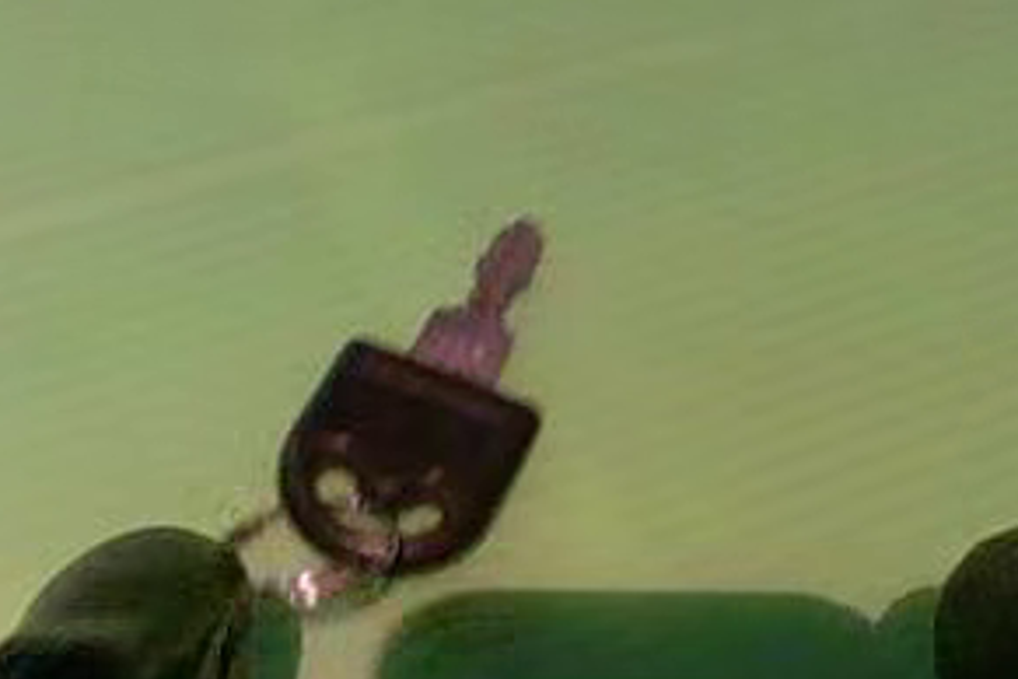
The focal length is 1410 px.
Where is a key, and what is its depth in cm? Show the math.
Pixel: (411, 442)
Edge pixels: (348, 345), (530, 441)
Apparent span = sqrt((530 - 348)^2 + (441 - 345)^2) = 206 px
Real span: about 1.9 cm
Depth = focal length * real span / apparent span = 1410 * 1.9 / 206 = 13.0 cm
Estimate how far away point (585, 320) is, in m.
0.13
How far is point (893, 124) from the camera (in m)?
0.15
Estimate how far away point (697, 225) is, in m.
0.14
